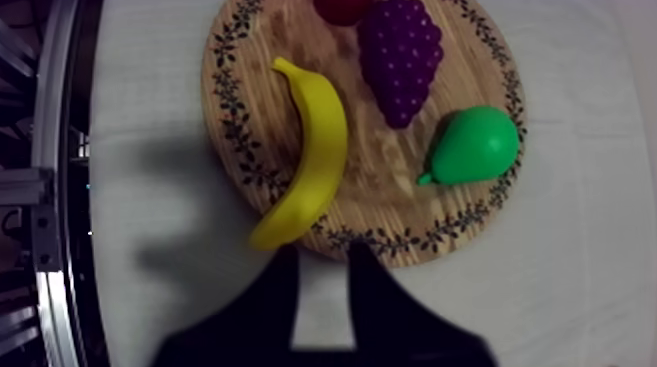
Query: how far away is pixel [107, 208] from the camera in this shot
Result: approximately 10.2 in
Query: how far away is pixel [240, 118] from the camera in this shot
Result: approximately 11.0 in
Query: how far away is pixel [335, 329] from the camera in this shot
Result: approximately 11.4 in
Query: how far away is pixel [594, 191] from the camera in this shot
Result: approximately 14.8 in
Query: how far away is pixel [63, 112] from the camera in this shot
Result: approximately 10.3 in
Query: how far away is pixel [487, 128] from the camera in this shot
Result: approximately 10.8 in
